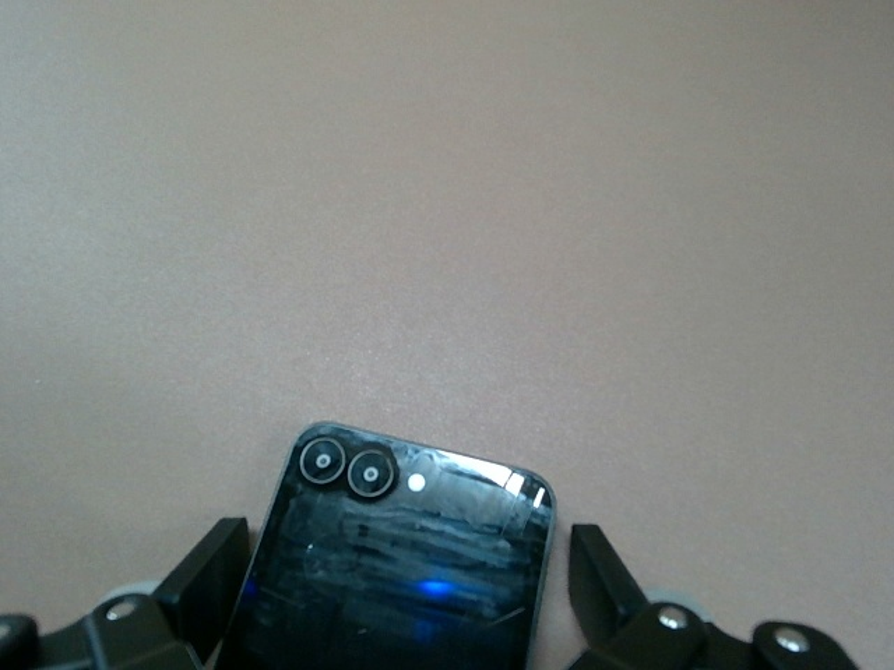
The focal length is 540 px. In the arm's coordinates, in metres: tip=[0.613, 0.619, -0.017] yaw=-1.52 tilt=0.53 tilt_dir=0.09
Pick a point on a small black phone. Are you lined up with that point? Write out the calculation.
Small black phone: at (398, 557)
Where the gripper would land: (414, 533)
Offset right in the picture ≈ -0.001 m
Offset up in the picture ≈ -0.007 m
Picture right, in the arm's axes = (cos(yaw), sin(yaw)) = (cos(-1.52), sin(-1.52)) = (0.051, -0.999)
Picture up, in the arm's axes = (-sin(yaw), cos(yaw)) = (0.999, 0.051)
Move = offset right * picture right + offset up * picture up = -0.001 * (0.051, -0.999) + (-0.007) * (0.999, 0.051) = (-0.007, 0.001) m
Target = tip + move = (0.613, 0.619) + (-0.007, 0.001) = (0.606, 0.620) m
Length of the move = sqrt((-0.007)^2 + 0.001^2) = 0.007 m
Lined up (within 0.02 m)? 0.007 < 0.02, so yes
